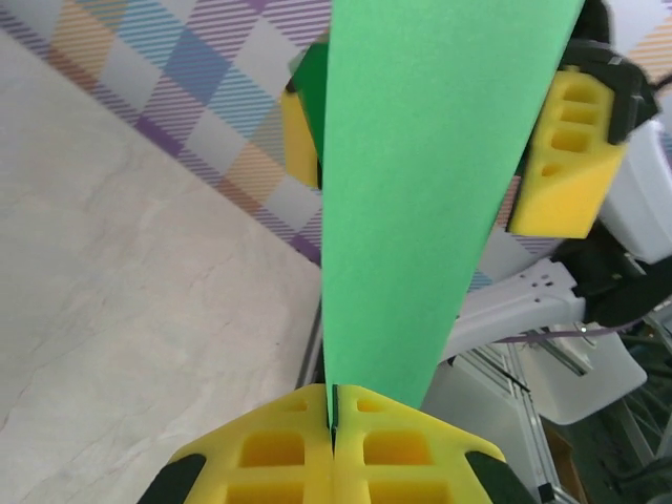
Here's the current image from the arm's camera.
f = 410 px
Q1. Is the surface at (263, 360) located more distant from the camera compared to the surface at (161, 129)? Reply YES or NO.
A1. NO

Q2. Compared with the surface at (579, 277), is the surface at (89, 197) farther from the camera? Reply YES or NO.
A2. YES

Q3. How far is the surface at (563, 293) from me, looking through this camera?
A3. Somewhere near 0.426 m.

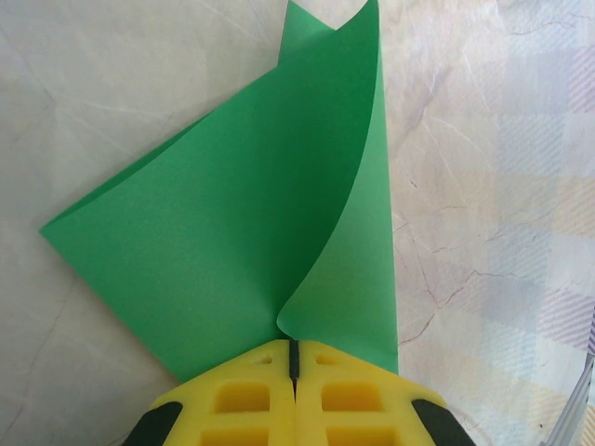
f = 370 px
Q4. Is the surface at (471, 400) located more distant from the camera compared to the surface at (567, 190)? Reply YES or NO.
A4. NO

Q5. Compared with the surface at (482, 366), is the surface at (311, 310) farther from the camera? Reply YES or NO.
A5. NO

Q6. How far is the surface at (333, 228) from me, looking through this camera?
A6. Somewhere near 0.091 m.

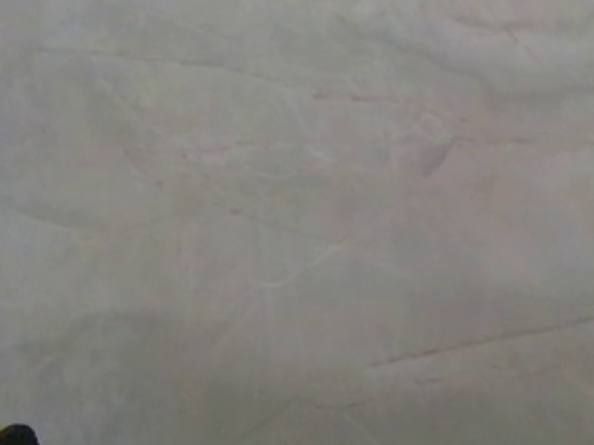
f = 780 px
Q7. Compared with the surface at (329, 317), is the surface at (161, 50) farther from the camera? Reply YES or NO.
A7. YES

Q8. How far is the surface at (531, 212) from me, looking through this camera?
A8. Somewhere near 0.168 m.

